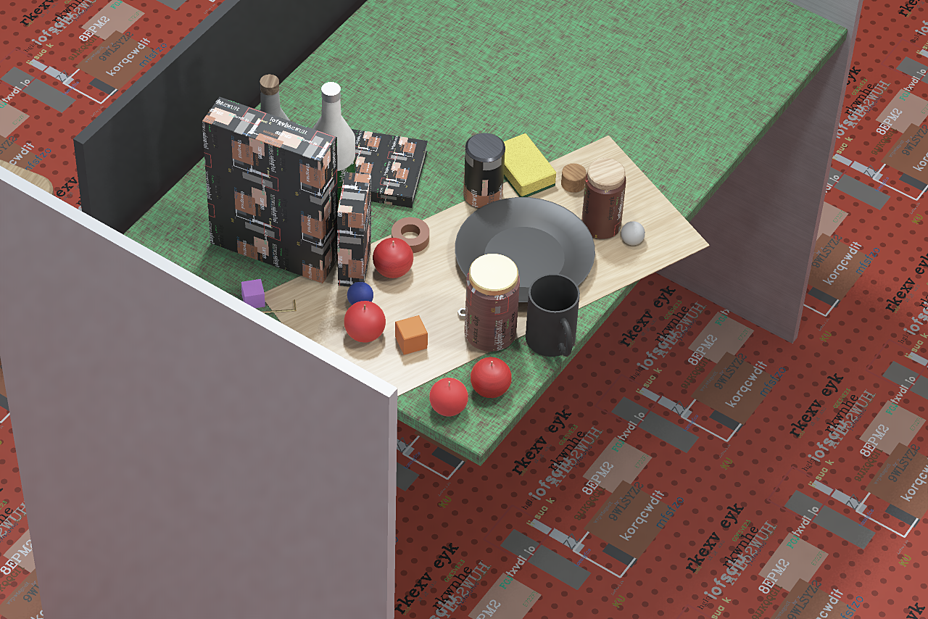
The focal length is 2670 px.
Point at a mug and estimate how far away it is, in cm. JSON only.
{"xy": [552, 314], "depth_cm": 418.5}
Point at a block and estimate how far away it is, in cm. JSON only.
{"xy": [411, 335], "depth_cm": 423.2}
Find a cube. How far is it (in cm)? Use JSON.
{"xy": [253, 293], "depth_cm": 429.2}
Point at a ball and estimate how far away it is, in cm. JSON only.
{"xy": [359, 293], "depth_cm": 428.6}
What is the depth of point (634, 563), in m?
5.082
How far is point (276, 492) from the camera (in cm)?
402.3
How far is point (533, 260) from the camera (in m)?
4.389
